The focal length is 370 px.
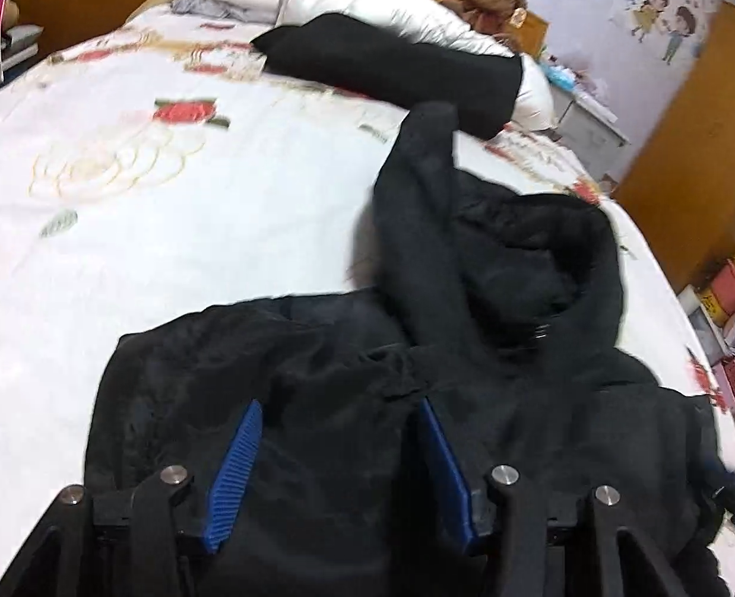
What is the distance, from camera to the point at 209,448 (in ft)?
0.266

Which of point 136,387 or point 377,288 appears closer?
point 136,387

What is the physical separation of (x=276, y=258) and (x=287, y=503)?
0.659ft

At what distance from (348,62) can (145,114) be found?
1.247 feet

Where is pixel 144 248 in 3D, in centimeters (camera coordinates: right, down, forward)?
(-16.3, -3.8, 23.1)

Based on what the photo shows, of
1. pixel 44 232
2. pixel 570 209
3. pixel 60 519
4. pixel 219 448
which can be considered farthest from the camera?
pixel 570 209

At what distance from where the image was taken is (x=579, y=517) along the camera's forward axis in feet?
0.208

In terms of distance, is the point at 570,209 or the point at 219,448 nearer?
the point at 219,448

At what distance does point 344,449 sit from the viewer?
116 mm

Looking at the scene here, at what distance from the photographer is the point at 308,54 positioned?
0.559m

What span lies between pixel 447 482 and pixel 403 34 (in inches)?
39.17

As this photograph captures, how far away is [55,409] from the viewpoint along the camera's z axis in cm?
13.7

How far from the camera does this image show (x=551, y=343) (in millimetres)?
234

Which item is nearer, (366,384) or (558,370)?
(366,384)

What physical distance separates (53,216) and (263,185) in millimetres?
200

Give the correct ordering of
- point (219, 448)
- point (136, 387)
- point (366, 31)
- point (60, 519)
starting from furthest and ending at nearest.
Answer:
point (366, 31) → point (136, 387) → point (219, 448) → point (60, 519)

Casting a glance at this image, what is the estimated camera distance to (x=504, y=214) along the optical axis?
369mm

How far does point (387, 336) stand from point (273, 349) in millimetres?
86

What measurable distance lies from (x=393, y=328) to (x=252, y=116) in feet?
1.221

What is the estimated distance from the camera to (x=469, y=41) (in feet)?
2.579

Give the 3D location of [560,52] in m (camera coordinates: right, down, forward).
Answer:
(0.933, -1.152, 1.251)

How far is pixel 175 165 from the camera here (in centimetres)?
30.6

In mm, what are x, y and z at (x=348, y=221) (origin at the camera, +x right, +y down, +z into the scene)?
(-17, -71, 332)
